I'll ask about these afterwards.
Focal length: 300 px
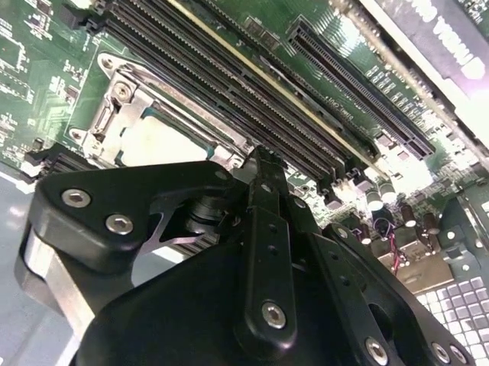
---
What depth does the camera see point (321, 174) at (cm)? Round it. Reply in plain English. Looks like 17 centimeters.
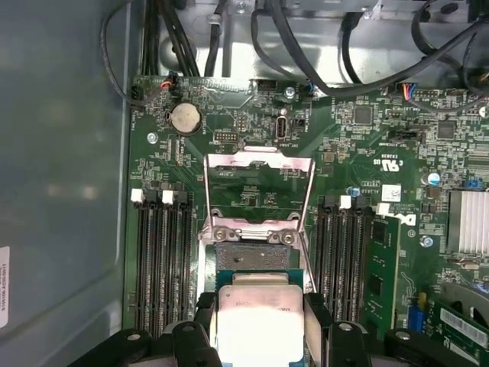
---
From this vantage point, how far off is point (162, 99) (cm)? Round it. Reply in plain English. Roughly 21 centimeters from the viewpoint.
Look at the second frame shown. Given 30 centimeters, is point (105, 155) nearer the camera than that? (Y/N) Y
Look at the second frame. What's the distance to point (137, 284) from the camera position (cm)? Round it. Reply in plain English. 21 centimeters or so.
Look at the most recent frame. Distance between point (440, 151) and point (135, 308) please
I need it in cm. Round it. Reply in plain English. My estimate is 24 centimeters.
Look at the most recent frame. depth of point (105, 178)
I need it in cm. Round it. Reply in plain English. I'd estimate 19 centimeters.
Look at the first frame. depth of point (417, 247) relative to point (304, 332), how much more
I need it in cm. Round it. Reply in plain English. Point (417, 247) sits 11 centimeters further back.
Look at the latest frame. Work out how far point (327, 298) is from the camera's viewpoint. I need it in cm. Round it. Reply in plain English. Roughly 21 centimeters.
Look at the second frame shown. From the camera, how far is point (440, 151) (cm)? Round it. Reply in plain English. Roughly 21 centimeters.
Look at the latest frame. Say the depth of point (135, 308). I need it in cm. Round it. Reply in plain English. It's roughly 21 centimeters from the lens.
